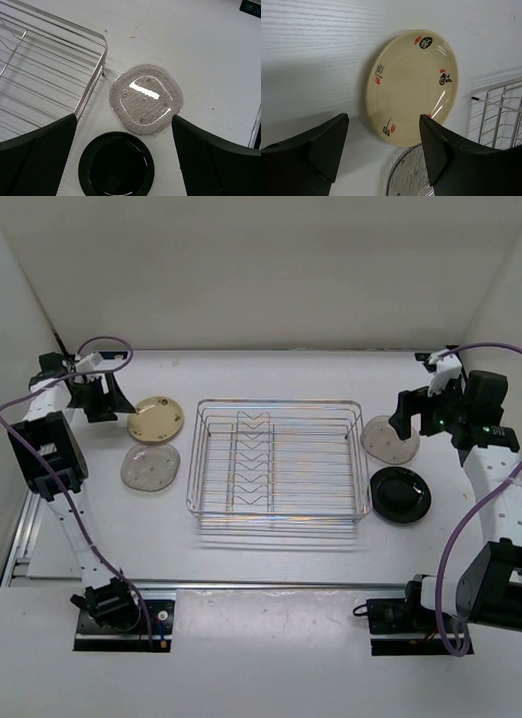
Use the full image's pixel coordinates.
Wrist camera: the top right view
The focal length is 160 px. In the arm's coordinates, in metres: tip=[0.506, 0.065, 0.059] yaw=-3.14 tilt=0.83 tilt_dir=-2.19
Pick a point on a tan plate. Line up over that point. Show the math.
Tan plate: pixel (412, 86)
Going straight down, the gripper lands at: (365, 107)
Offset right in the picture ≈ 0.073 m
Offset up in the picture ≈ 0.018 m
Picture right, in the arm's axes = (cos(yaw), sin(yaw)) = (cos(-3.14), sin(-3.14)) = (-1.000, -0.002)
Picture up, in the arm's axes = (-sin(yaw), cos(yaw)) = (0.002, -1.000)
Move = offset right * picture right + offset up * picture up = 0.073 * (-1.000, -0.002) + 0.018 * (0.002, -1.000) = (-0.073, -0.018) m
New position = tip + move = (0.506, 0.065) + (-0.073, -0.018) = (0.433, 0.047) m
Distance to move = sqrt((-0.073)^2 + (-0.018)^2) = 0.075 m
Lined up before moving (within 0.02 m)? 0.075 >= 0.02, so no
